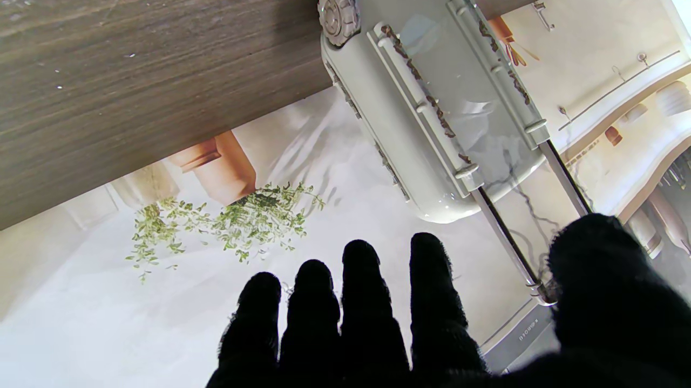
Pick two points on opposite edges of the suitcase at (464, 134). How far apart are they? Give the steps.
Physical size ~ 17.4 cm
Endpoints: (392, 178), (529, 97)
Size in the image = sqrt((529 - 392)**2 + (178 - 97)**2) = 159 px
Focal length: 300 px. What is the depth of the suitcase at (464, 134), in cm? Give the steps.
Depth = focal length * physical size / size in the image = 300 * 17.4 / 159 = 32.8 cm
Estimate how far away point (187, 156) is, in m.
0.471
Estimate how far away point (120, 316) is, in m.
0.406
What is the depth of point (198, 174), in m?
0.471
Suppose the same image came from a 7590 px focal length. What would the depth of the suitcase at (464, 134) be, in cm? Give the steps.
Depth = focal length * physical size / size in the image = 7590 * 17.4 / 159 = 830.6 cm
